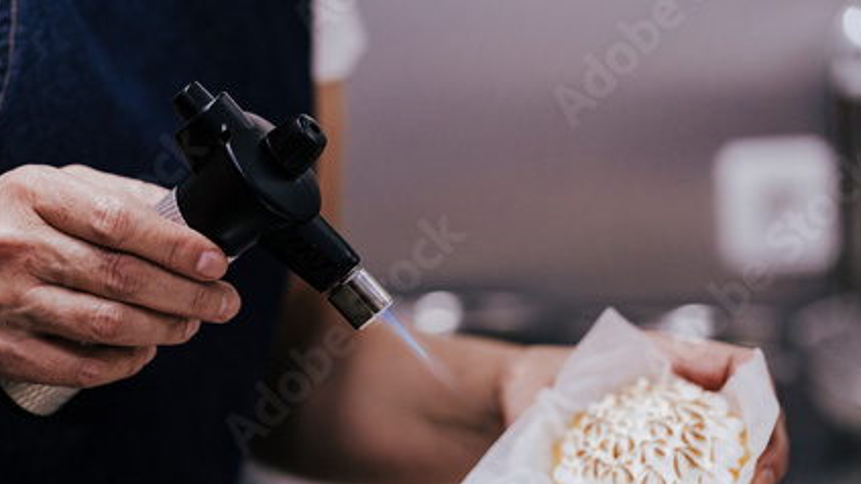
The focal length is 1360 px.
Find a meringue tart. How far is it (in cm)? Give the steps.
Position in the image: (650, 454)
Edges: (552, 478), (743, 430)
Span in the image = √((743 − 552)² + (478 − 430)²) = 197 px
Real span ≈ 8.3 cm
Depth = focal length × real span ÷ span in the image = 1360 × 8.3 ÷ 197 = 57.3 cm
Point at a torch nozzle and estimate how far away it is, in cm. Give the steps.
Position in the image: (359, 297)
Edges: (330, 289), (389, 306)
Span in the image = √((389 − 330)² + (306 − 289)²) = 61 px
Real span ≈ 2.3 cm
Depth = focal length × real span ÷ span in the image = 1360 × 2.3 ÷ 61 = 51.3 cm
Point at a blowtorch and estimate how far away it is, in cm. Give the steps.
Position in the image: (251, 208)
Edges: (11, 395), (324, 147)
Span in the image = √((324 − 11)² + (395 − 147)²) = 399 px
Real span ≈ 13.9 cm
Depth = focal length × real span ÷ span in the image = 1360 × 13.9 ÷ 399 = 47.4 cm
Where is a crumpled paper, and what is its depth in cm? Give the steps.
Position in the image: (581, 391)
Edges: (467, 476), (776, 411)
Span in the image = √((776 − 467)² + (476 − 411)²) = 316 px
Real span ≈ 14.0 cm
Depth = focal length × real span ÷ span in the image = 1360 × 14.0 ÷ 316 = 60.3 cm
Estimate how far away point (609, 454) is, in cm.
57.4
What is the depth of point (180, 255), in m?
0.473
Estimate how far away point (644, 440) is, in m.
0.571
